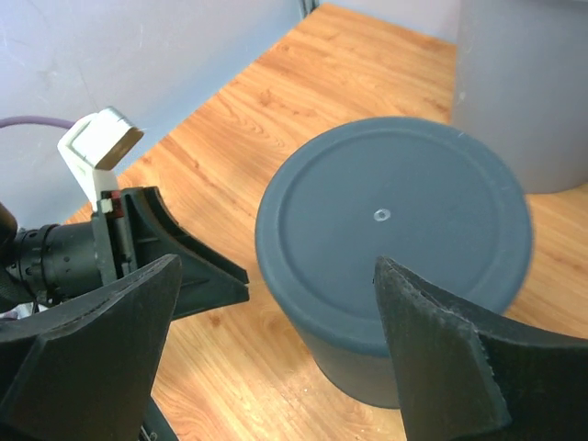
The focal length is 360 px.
> Of the smooth round disc at <395, 234> and the point at <439, 348>, is the latter farther from the camera?
Options: No | Yes
No
> The point at <209, 367> is how far from the camera?
Options: 43.2 cm | 86.2 cm | 171.8 cm | 342.4 cm
43.2 cm
> What's the z-distance of the point at <128, 30> from the camera?
Options: 56.6 cm | 87.1 cm
56.6 cm
> How far does the camera sit from the point at <274, 125>?
Options: 156.7 cm | 97.5 cm | 60.7 cm
60.7 cm
> how much deeper in the frame is the point at <220, 196> than the point at <509, 327>
Options: 24.3 cm | 12.2 cm | 6.1 cm | 48.3 cm
48.3 cm
> Quick one: depth of the point at <342, 175>?
Options: 46.2 cm | 22.9 cm
22.9 cm
